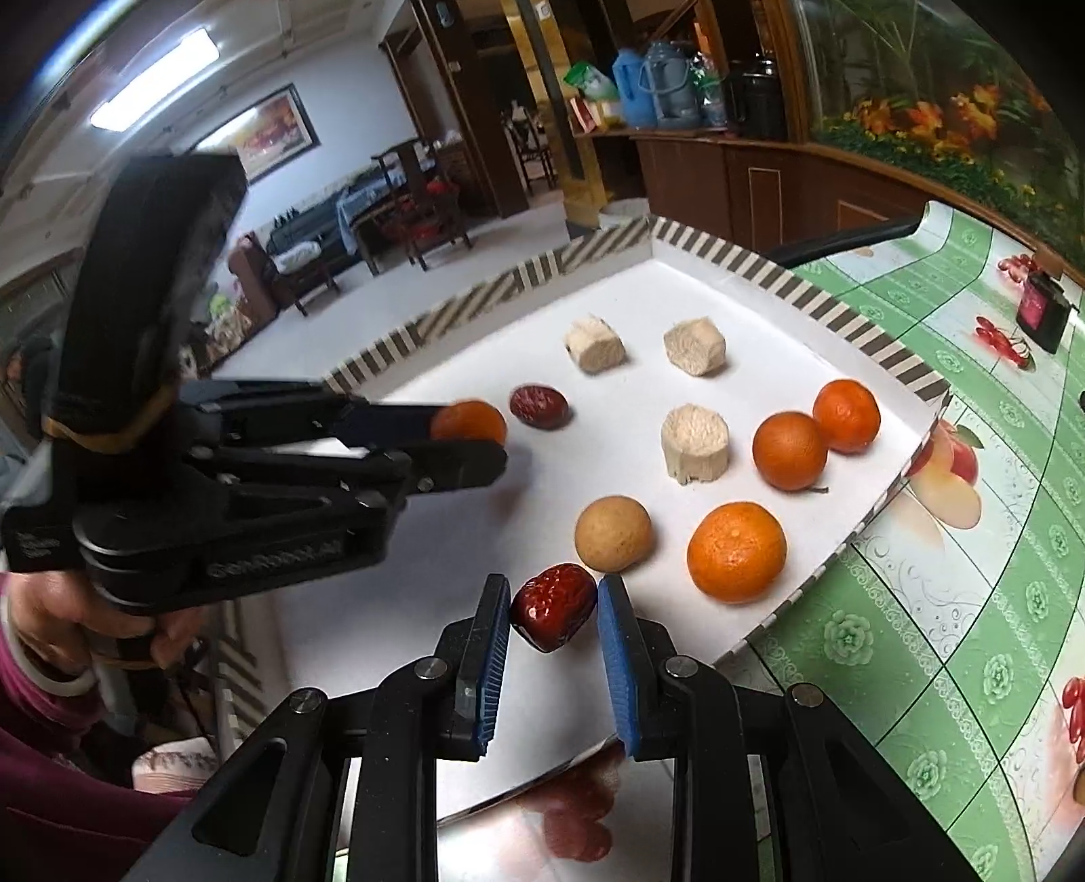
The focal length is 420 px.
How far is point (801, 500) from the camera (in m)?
0.144
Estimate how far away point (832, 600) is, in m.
0.123
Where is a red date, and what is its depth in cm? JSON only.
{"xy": [553, 606], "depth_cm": 11.0}
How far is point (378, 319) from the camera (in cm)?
229.3
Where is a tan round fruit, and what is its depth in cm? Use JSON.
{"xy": [614, 533], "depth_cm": 13.5}
